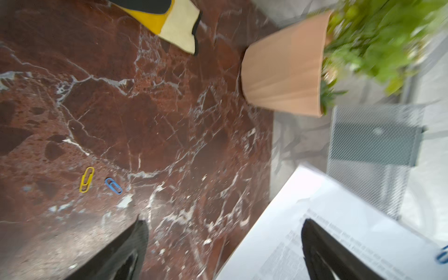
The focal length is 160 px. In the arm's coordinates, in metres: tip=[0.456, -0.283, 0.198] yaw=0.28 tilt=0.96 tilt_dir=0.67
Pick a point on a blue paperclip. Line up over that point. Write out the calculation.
Blue paperclip: at (109, 182)
Going straight down, the gripper lands at: (112, 167)
Error right in the picture ~ -0.004 m
Error up in the picture ~ -0.018 m
Picture right, in the arm's axes = (cos(yaw), sin(yaw)) = (cos(0.28), sin(0.28)) = (0.961, 0.276)
Picture up, in the arm's axes = (-sin(yaw), cos(yaw)) = (-0.276, 0.961)
Move = error right * picture right + error up * picture up = -0.004 * (0.961, 0.276) + (-0.018) * (-0.276, 0.961) = (0.001, -0.018) m
New position = tip + move = (0.456, -0.283) + (0.001, -0.018) = (0.457, -0.301) m
Length of the move = sqrt(0.001**2 + (-0.018)**2) = 0.018 m
Lined up already (within 0.02 m)? 0.018 < 0.02, so yes
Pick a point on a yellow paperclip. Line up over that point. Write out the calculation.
Yellow paperclip: at (83, 184)
Going straight down, the gripper lands at: (112, 167)
Error right in the picture ~ -0.030 m
Error up in the picture ~ -0.010 m
Picture right, in the arm's axes = (cos(yaw), sin(yaw)) = (cos(0.28), sin(0.28)) = (0.961, 0.276)
Picture up, in the arm's axes = (-sin(yaw), cos(yaw)) = (-0.276, 0.961)
Move = error right * picture right + error up * picture up = -0.030 * (0.961, 0.276) + (-0.010) * (-0.276, 0.961) = (-0.026, -0.018) m
New position = tip + move = (0.456, -0.283) + (-0.026, -0.018) = (0.430, -0.301) m
Length of the move = sqrt((-0.026)**2 + (-0.018)**2) = 0.032 m
Lined up already (within 0.02 m)? 0.032 >= 0.02, so no
